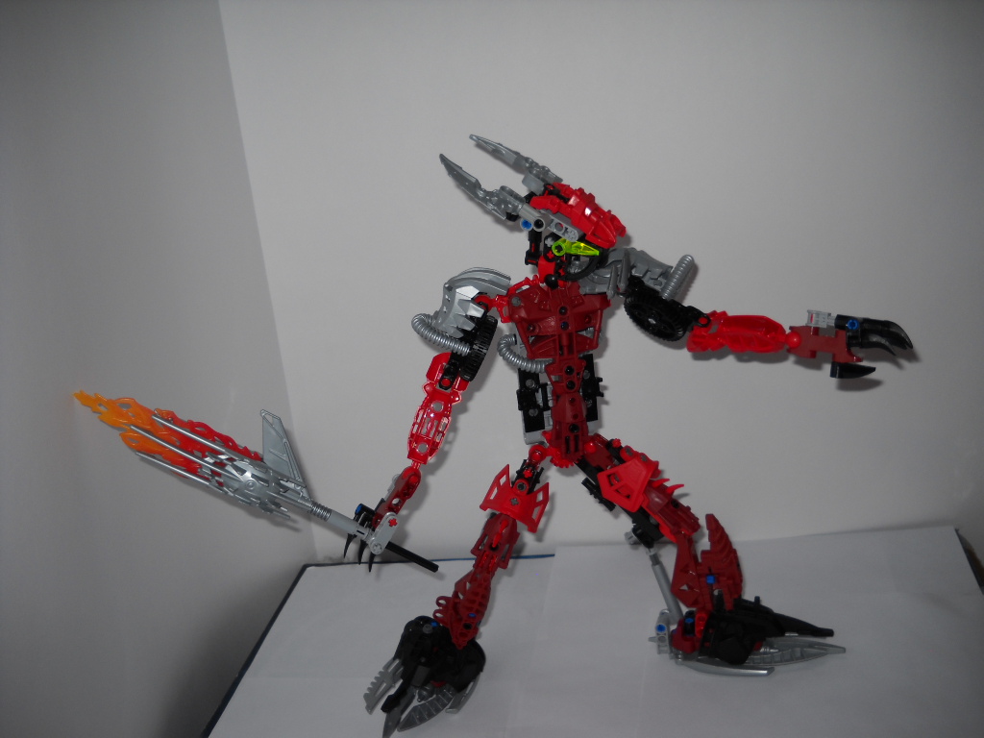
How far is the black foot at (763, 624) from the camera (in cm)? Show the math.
Endpoints: (715, 602), (833, 636)
Actual size ~ 7.4 cm
Size in the image = sqrt((833 - 715)**2 + (636 - 602)**2) = 123 px
Focal length ~ 1080 px
Depth = focal length * actual size / size in the image = 1080 * 7.4 / 123 = 65.0 cm
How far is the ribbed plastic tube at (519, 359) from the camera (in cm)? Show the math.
Endpoints: (498, 340), (544, 371)
Actual size ~ 2.9 cm
Size in the image = sqrt((544 - 498)**2 + (371 - 340)**2) = 55 px
Depth = focal length * actual size / size in the image = 1080 * 2.9 / 55 = 56.9 cm
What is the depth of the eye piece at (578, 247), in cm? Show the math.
Endpoints: (551, 248), (599, 249)
Actual size ~ 2.5 cm
Size in the image = sqrt((599 - 551)**2 + (249 - 248)**2) = 48 px
Depth = focal length * actual size / size in the image = 1080 * 2.5 / 48 = 56.2 cm
